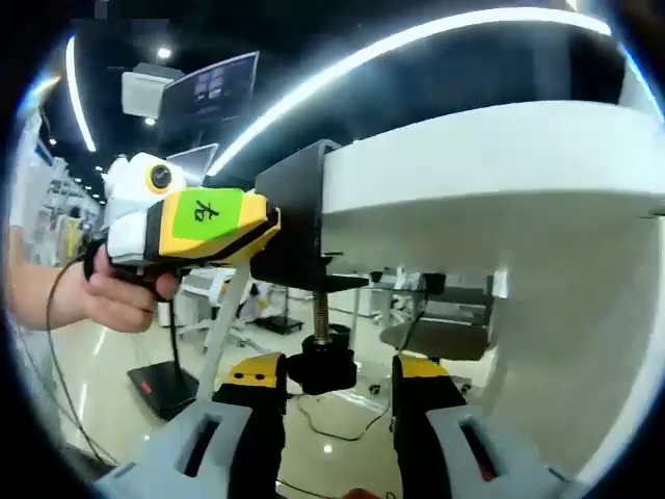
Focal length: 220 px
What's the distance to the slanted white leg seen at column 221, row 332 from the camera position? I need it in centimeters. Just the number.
62
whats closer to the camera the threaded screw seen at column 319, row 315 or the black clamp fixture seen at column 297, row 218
black clamp fixture
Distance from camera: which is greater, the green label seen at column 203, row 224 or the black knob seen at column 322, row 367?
black knob
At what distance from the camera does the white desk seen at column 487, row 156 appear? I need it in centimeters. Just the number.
4
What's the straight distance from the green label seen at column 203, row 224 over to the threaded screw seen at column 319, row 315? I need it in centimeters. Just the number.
7
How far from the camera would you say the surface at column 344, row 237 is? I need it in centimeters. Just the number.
10
